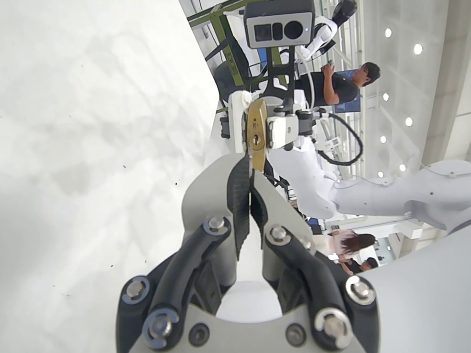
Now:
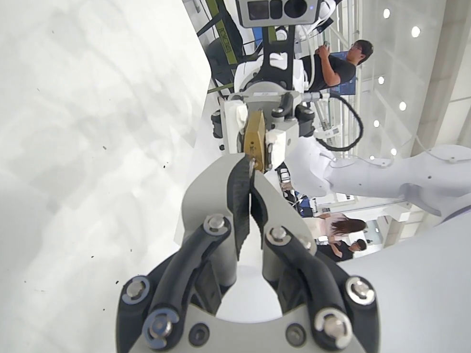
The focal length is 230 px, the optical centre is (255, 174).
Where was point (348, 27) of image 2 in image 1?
[351, 47]
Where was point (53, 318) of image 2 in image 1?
[64, 318]
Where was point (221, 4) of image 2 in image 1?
[228, 30]
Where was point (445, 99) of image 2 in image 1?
[452, 113]
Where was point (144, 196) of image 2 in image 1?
[153, 207]
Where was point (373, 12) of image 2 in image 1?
[375, 32]
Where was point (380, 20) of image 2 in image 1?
[382, 40]
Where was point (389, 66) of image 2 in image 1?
[394, 83]
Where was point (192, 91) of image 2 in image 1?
[200, 112]
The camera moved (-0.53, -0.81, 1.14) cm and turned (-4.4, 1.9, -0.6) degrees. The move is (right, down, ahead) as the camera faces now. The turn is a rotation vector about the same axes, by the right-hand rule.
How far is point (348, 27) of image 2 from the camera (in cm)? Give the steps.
Match in image 1: (351, 47)
Lens distortion: too large to triangulate
Estimated depth ≈ 479.8 cm
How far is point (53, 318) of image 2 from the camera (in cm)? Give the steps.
Match in image 1: (64, 318)
Lens distortion: too large to triangulate
Estimated depth ≈ 14.3 cm
